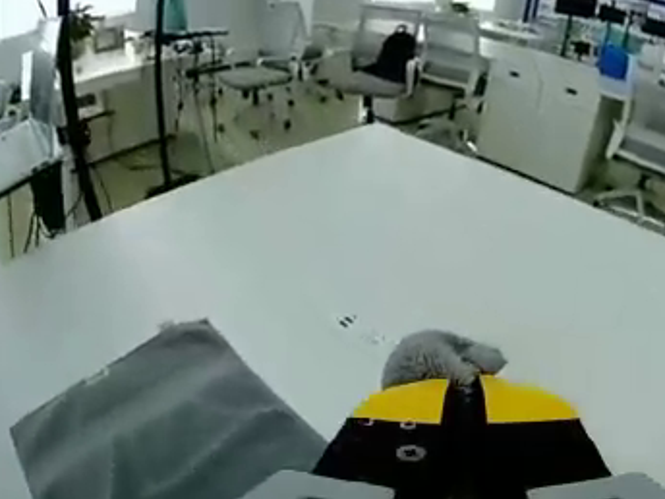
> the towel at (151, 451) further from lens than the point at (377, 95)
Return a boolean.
False
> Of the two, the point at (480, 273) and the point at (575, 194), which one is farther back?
point at (575, 194)
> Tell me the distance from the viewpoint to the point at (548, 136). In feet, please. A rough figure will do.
7
